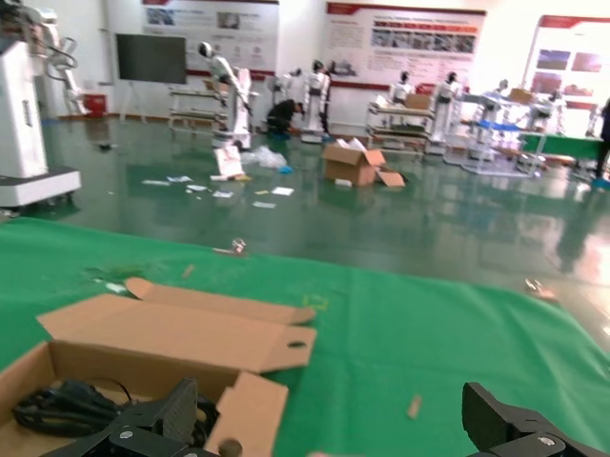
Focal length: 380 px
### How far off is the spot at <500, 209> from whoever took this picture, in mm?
4003

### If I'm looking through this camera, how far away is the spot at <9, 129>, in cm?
243.0

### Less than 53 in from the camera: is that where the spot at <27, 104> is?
Nope

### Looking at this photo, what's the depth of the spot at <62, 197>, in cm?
298.1

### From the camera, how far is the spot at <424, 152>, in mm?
6268

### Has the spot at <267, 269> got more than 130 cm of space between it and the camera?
Nope

